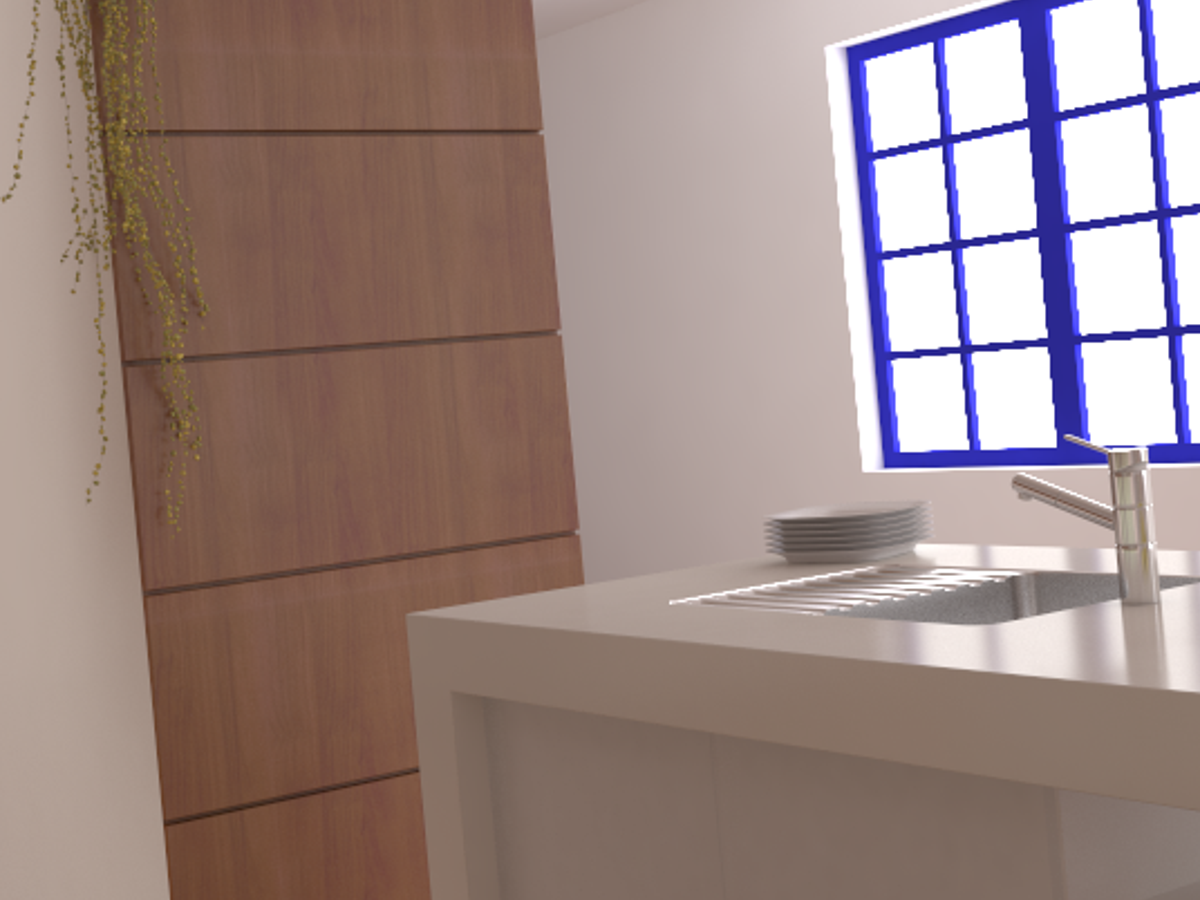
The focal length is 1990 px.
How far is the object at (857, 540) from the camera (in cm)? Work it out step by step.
Opposite edges: (765, 539), (927, 540)
Physical size ~ 24.4 cm
Size in pixels = sqrt((927 - 765)**2 + (540 - 539)**2) = 162 px
Depth = focal length * physical size / size in pixels = 1990 * 24.4 / 162 = 299.7 cm
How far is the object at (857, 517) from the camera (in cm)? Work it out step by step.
Opposite edges: (765, 519), (930, 519)
Physical size ~ 24.9 cm
Size in pixels = 930 - 765 = 165 px
Depth = focal length * physical size / size in pixels = 1990 * 24.9 / 165 = 300.3 cm
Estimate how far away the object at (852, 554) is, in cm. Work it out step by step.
Opposite edges: (770, 556), (917, 552)
Physical size ~ 22.2 cm
Size in pixels = sqrt((917 - 770)**2 + (556 - 552)**2) = 147 px
Depth = focal length * physical size / size in pixels = 1990 * 22.2 / 147 = 300.5 cm
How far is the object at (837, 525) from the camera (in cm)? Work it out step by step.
Opposite edges: (765, 534), (930, 523)
Physical size ~ 24.9 cm
Size in pixels = sqrt((930 - 765)**2 + (534 - 523)**2) = 165 px
Depth = focal length * physical size / size in pixels = 1990 * 24.9 / 165 = 300.3 cm
